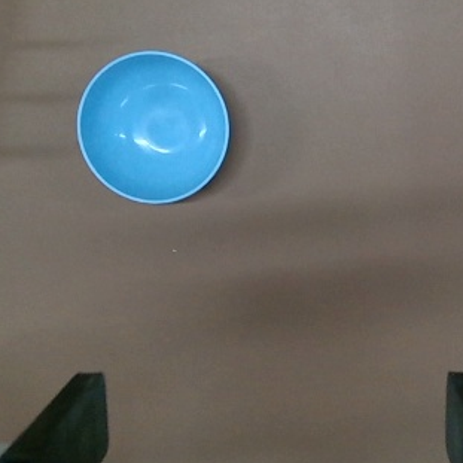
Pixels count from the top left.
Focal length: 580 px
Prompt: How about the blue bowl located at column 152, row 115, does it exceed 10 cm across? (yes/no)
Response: yes

